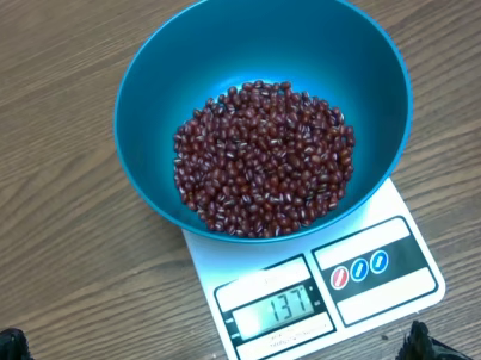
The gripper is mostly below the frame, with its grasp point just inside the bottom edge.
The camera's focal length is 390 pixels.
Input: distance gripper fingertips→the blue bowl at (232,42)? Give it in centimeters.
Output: approx. 23.8 centimeters
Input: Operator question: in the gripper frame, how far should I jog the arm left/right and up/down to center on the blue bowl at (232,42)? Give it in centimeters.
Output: 0.8 centimeters to the right, 6.2 centimeters up
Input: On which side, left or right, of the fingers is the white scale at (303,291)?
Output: right
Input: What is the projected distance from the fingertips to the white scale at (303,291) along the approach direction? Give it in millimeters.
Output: approx. 144 millimeters
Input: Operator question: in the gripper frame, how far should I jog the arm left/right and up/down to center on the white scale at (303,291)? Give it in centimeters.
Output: 5.7 centimeters to the right, 9.0 centimeters down
